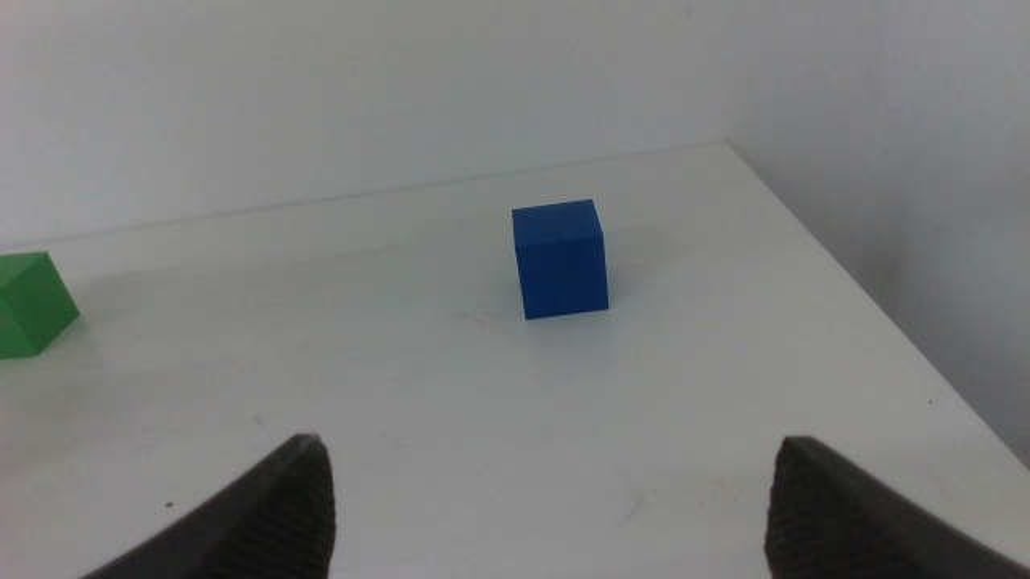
From the green cube at <32, 303> to the blue cube at <562, 259> it is 34 cm.
The real-world width of the blue cube at <562, 259> is close to 5 cm.
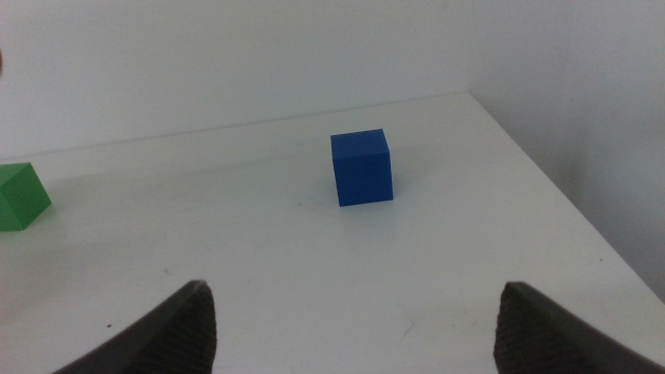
From the green cube at <21, 197> to the blue cube at <362, 167> it is 34 cm.
